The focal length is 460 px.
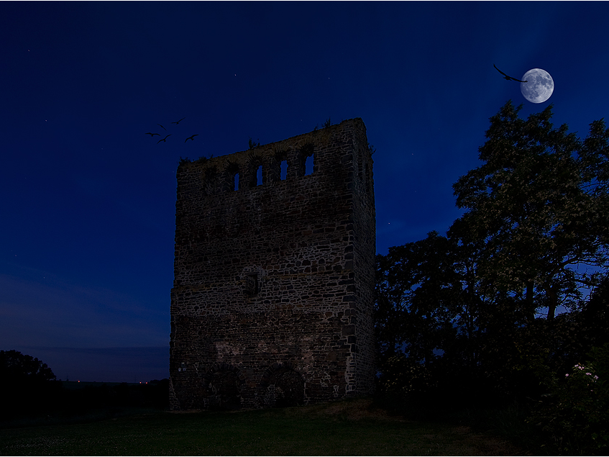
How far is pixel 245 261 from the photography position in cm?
1772

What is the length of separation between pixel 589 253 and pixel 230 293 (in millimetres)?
11821

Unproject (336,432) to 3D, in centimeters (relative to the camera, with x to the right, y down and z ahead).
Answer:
(68, 440, 1004)

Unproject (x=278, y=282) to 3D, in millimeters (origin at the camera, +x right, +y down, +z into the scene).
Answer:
(-951, 1972, 16941)

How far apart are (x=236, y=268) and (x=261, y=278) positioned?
116cm

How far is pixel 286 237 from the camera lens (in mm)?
17289

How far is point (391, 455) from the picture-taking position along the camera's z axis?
7287 mm

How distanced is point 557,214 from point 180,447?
1102cm

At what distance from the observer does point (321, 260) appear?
16573 mm

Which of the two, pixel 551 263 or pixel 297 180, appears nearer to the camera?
pixel 551 263

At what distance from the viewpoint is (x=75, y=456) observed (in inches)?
279

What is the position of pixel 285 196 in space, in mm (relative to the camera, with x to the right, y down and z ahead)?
(-720, -1235, 17726)

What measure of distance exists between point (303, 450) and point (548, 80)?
12.6 metres

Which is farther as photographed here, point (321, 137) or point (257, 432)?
point (321, 137)

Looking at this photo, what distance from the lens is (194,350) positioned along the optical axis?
1759cm

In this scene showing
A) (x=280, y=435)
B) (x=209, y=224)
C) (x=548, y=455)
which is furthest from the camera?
(x=209, y=224)

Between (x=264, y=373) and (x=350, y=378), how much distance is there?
3104mm

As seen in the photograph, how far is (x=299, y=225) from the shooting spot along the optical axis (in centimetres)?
1720

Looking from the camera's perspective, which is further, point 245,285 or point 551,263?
point 245,285

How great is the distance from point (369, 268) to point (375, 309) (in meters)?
2.09

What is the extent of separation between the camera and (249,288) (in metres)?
17.3

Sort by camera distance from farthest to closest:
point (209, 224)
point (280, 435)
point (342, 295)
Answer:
point (209, 224) → point (342, 295) → point (280, 435)

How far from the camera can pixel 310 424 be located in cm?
1140
